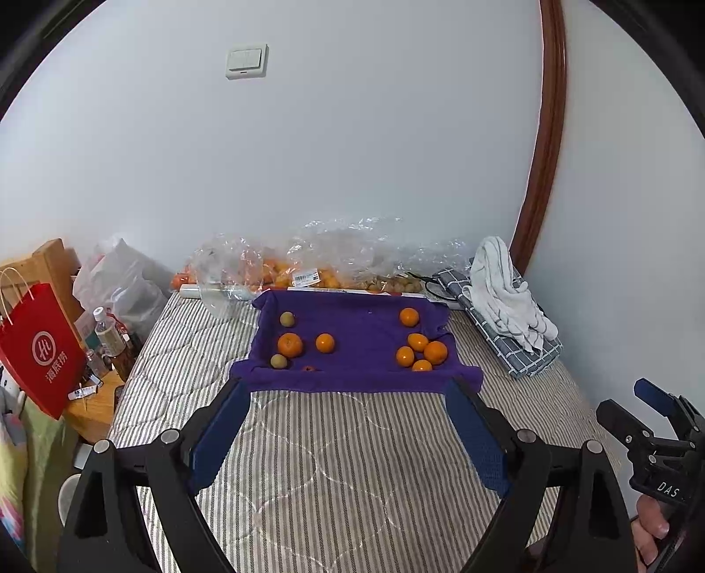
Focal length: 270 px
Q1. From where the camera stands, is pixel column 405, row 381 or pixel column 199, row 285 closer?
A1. pixel column 405, row 381

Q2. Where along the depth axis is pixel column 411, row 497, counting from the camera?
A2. around 26.8 cm

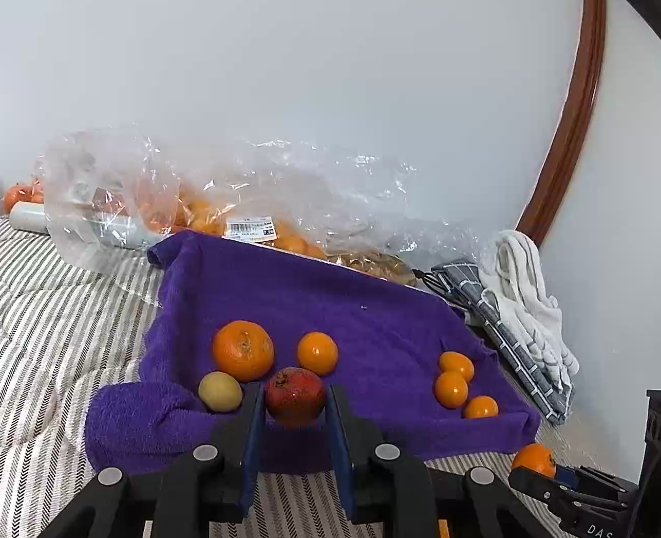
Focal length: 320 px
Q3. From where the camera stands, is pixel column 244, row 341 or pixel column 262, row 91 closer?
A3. pixel column 244, row 341

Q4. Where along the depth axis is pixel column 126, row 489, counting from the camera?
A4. around 5.1 cm

